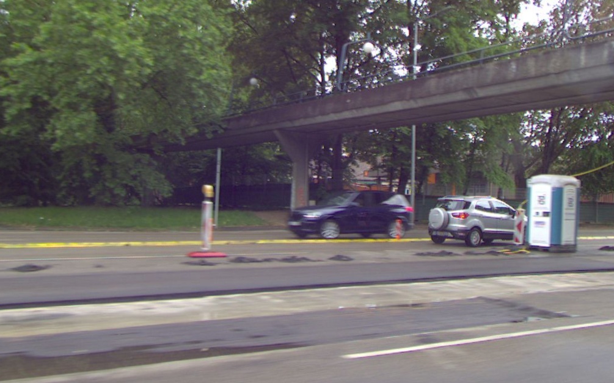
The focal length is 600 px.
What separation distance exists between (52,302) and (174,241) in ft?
28.2

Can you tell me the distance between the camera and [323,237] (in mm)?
19552

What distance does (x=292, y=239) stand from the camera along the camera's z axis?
18.2 metres

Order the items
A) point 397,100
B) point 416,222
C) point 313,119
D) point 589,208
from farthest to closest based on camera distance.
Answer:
point 589,208 → point 313,119 → point 397,100 → point 416,222

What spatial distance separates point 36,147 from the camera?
38.5m

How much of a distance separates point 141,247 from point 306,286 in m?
6.05

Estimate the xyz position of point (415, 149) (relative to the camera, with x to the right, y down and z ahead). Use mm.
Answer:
(5667, -2090, 31934)

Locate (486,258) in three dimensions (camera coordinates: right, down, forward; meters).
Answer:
(4.35, 1.57, 14.90)

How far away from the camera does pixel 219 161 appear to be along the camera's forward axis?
1935 inches

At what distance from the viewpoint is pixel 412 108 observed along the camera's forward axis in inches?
953

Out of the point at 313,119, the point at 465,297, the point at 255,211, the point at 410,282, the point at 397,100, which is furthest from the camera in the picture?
the point at 255,211

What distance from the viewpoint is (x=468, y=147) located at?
121ft

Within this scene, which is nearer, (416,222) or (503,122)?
(416,222)

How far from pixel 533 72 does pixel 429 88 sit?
13.7 ft

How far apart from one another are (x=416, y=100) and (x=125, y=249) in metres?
12.9

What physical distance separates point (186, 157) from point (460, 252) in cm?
3872

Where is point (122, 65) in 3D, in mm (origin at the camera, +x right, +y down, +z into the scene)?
(-6950, -4548, 22376)

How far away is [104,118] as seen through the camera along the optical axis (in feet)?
118

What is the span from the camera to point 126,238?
1606 cm

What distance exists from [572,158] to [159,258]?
40.9 m

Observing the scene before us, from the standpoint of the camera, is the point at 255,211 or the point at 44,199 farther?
the point at 44,199

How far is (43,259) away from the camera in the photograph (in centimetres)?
1174

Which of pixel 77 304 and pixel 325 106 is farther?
pixel 325 106
